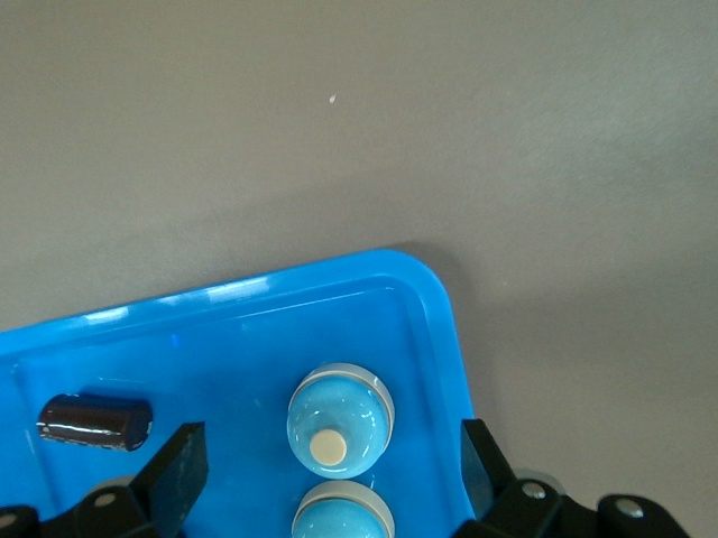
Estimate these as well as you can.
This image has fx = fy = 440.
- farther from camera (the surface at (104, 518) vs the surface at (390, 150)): the surface at (390, 150)
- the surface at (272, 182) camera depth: 262 millimetres
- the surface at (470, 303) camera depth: 253 millimetres
